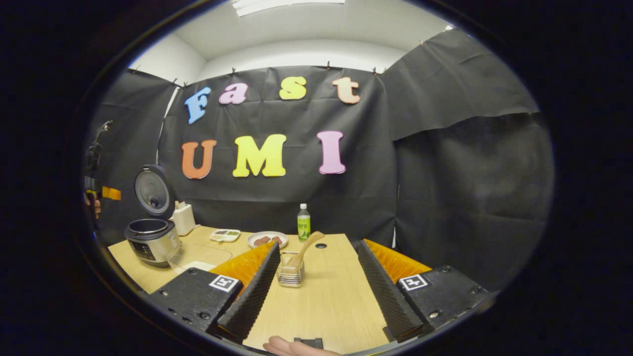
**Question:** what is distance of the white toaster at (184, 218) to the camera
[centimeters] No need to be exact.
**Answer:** 63

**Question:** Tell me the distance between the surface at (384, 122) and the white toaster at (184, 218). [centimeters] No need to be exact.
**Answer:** 141

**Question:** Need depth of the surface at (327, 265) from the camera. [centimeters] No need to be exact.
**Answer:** 51

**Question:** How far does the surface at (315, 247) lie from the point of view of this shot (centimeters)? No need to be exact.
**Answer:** 67

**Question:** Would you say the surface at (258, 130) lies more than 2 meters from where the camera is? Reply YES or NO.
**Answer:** NO

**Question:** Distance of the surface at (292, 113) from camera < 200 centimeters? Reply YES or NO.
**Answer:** YES

